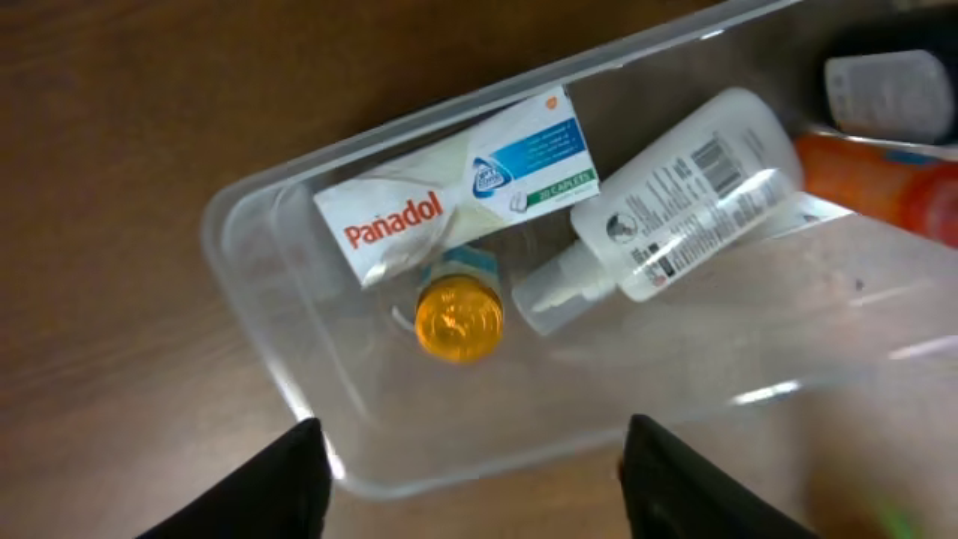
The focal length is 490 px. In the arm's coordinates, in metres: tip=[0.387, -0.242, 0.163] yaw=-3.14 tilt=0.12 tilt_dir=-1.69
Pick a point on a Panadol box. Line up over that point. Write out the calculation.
Panadol box: at (449, 187)
Going straight down, the gripper lands at: (473, 228)
Gap right in the image ≈ -0.010 m
Gap up in the image ≈ 0.028 m
Image right, in the arm's axes = (cos(yaw), sin(yaw)) = (cos(-3.14), sin(-3.14)) = (-1.000, -0.002)
Image up, in the arm's axes = (-sin(yaw), cos(yaw)) = (0.002, -1.000)
Move = gap right × image right + gap up × image up = -0.010 × (-1.000, -0.002) + 0.028 × (0.002, -1.000) = (0.010, -0.028) m
New position = tip + move = (0.387, -0.242) + (0.010, -0.028) = (0.397, -0.270) m
Distance to move = √(0.010² + (-0.028)²) = 0.030 m
Lined up to begin with (within 0.02 m)? 0.030 ≥ 0.02, so no
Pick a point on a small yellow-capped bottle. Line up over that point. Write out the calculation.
Small yellow-capped bottle: at (457, 318)
Going straight down, the gripper lands at: (473, 228)
Gap right in the image ≈ -0.007 m
Gap up in the image ≈ -0.026 m
Image right, in the arm's axes = (cos(yaw), sin(yaw)) = (cos(-3.14), sin(-3.14)) = (-1.000, -0.002)
Image up, in the arm's axes = (-sin(yaw), cos(yaw)) = (0.002, -1.000)
Move = gap right × image right + gap up × image up = -0.007 × (-1.000, -0.002) + (-0.026) × (0.002, -1.000) = (0.007, 0.026) m
New position = tip + move = (0.387, -0.242) + (0.007, 0.026) = (0.394, -0.216) m
Distance to move = √(0.007² + 0.026²) = 0.027 m
Lined up to begin with (within 0.02 m)? 0.027 ≥ 0.02, so no
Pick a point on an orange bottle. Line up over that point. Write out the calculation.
Orange bottle: at (883, 165)
Going straight down, the gripper lands at: (473, 228)
Gap right in the image ≈ 0.159 m
Gap up in the image ≈ 0.042 m
Image right, in the arm's axes = (cos(yaw), sin(yaw)) = (cos(-3.14), sin(-3.14)) = (-1.000, -0.002)
Image up, in the arm's axes = (-sin(yaw), cos(yaw)) = (0.002, -1.000)
Move = gap right × image right + gap up × image up = 0.159 × (-1.000, -0.002) + 0.042 × (0.002, -1.000) = (-0.159, -0.042) m
New position = tip + move = (0.387, -0.242) + (-0.159, -0.042) = (0.228, -0.284) m
Distance to move = √((-0.159)² + (-0.042)²) = 0.164 m
Lined up to begin with (within 0.02 m)? 0.164 ≥ 0.02, so no
